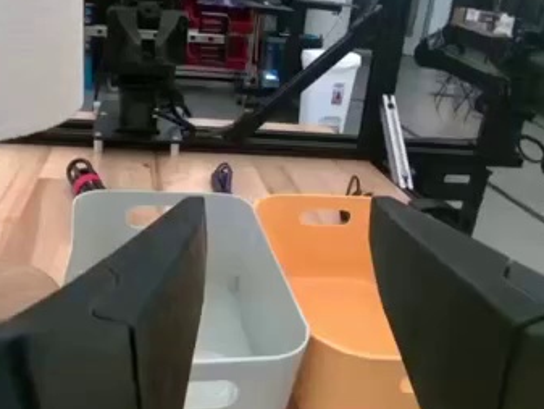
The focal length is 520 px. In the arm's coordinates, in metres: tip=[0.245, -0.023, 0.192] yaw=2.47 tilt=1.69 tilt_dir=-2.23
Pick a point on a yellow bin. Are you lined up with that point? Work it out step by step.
Yellow bin: pixel (354, 383)
Going straight down, the gripper lands: below the image
Error right in the image ~ 0.067 m
Error up in the image ~ 0.140 m
Image right, in the arm's axes = (cos(yaw), sin(yaw)) = (cos(2.47), sin(2.47)) = (-0.783, 0.622)
Image up, in the arm's axes = (-sin(yaw), cos(yaw)) = (-0.622, -0.783)
Move = error right * image right + error up * image up = 0.067 * (-0.783, 0.622) + 0.140 * (-0.622, -0.783) = (-0.140, -0.068) m
Target = tip + move = (0.245, -0.023) + (-0.140, -0.068) = (0.105, -0.091) m
Distance to move = sqrt((-0.140)**2 + (-0.068)**2) = 0.156 m
Lined up (within 0.02 m)? 0.156 >= 0.02, so no
